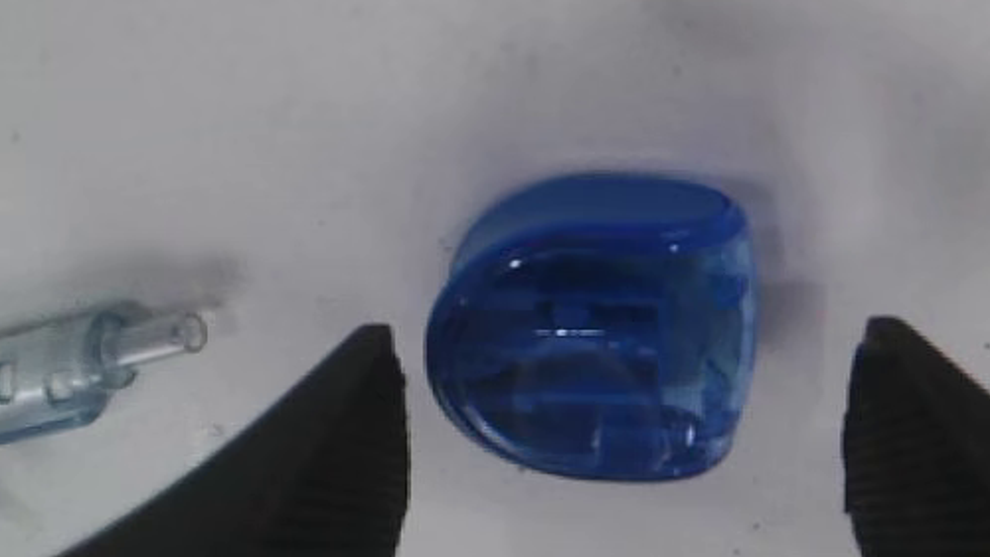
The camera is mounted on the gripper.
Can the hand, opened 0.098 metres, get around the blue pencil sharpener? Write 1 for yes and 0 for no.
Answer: 1
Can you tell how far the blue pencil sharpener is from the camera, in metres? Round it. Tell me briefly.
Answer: 0.12 metres.
